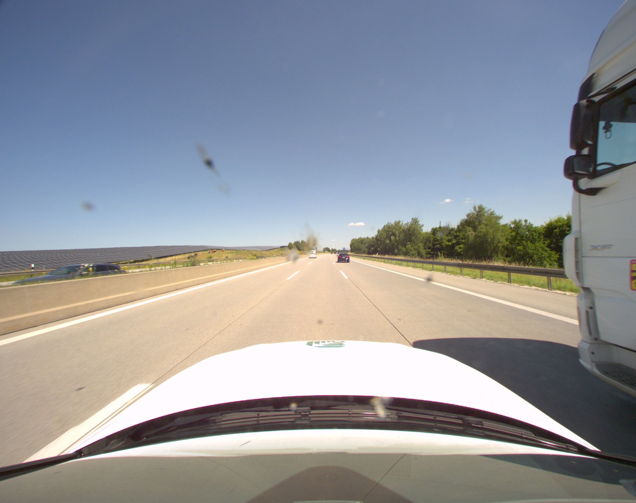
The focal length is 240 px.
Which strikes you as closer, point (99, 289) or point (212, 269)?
point (99, 289)

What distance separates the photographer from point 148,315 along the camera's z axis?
19.3ft

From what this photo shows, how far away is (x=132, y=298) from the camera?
7.83 meters

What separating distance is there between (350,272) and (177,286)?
11.1m

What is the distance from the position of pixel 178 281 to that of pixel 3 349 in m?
6.65

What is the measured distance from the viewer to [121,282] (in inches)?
299

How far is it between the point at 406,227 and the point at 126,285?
66.8 meters

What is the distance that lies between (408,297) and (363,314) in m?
2.67

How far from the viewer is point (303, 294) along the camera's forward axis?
8519mm

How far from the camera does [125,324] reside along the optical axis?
17.3 feet

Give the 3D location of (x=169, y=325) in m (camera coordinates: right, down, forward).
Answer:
(-3.25, 1.58, 5.07)

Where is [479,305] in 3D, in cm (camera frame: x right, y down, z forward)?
(435, 151, 658)

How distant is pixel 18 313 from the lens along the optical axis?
499 cm

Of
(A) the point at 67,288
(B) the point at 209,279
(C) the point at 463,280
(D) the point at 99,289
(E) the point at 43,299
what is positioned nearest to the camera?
(E) the point at 43,299

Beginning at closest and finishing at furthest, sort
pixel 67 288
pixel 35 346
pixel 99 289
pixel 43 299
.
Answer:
1. pixel 35 346
2. pixel 43 299
3. pixel 67 288
4. pixel 99 289

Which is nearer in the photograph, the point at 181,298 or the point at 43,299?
the point at 43,299

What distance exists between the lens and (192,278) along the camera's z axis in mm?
11576

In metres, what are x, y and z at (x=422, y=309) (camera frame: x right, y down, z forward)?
(2.59, 1.51, 6.15)

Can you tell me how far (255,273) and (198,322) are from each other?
12.7 meters

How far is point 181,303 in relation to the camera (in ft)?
24.2

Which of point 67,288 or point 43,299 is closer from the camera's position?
point 43,299

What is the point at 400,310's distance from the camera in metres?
6.12

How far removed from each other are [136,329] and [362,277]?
10.9 meters
